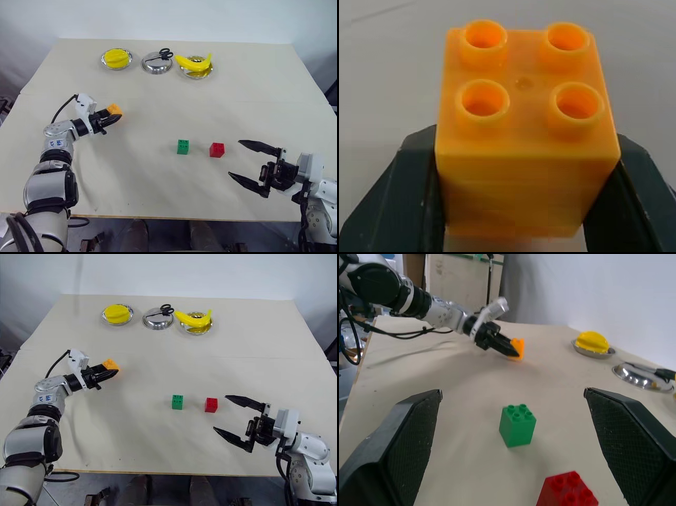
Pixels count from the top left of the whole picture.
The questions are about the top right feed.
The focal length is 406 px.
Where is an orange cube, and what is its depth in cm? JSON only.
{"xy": [524, 127], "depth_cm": 7.2}
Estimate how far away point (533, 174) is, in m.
0.072
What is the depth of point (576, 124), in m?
0.069
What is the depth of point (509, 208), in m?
0.082
